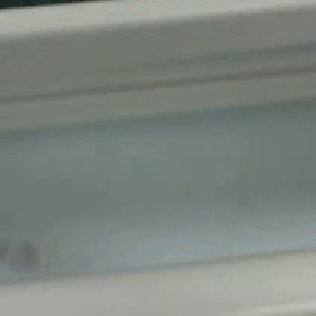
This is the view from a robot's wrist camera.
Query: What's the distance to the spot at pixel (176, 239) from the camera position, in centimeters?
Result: Looking through the camera, the spot at pixel (176, 239) is about 39.9 centimeters away.
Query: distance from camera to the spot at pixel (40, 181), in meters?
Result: The spot at pixel (40, 181) is at a depth of 0.411 meters.
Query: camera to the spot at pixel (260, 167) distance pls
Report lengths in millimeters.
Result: The spot at pixel (260, 167) sits 423 millimeters from the camera.
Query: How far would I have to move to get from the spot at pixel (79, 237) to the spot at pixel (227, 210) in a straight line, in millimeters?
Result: In the real scene, the spot at pixel (79, 237) and the spot at pixel (227, 210) are separated by 68 millimeters, point to point.
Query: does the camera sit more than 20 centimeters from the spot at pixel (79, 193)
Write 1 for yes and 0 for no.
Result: 1
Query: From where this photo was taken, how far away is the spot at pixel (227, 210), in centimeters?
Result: In this image, the depth of the spot at pixel (227, 210) is roughly 40.9 centimeters.
